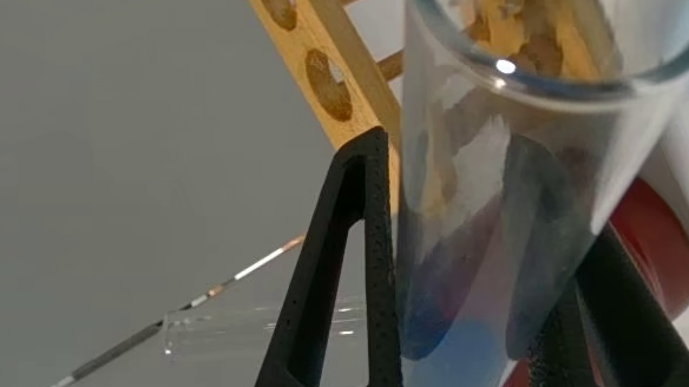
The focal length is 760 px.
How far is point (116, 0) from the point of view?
15.93 inches

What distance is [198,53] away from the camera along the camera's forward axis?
417 millimetres

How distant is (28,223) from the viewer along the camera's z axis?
378 millimetres

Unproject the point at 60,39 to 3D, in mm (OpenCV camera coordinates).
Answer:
(-143, -78, 393)

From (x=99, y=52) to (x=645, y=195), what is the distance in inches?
11.07

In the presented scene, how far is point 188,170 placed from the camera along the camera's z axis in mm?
407

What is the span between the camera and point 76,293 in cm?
38.1

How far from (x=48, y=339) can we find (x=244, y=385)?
99 millimetres

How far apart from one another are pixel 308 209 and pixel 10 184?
151 millimetres

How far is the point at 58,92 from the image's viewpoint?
38.9cm

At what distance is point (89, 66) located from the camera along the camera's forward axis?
0.396 m

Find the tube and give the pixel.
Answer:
[549,118]

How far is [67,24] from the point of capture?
15.56 inches

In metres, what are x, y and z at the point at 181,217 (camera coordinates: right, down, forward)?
(-0.084, 0.012, 0.402)
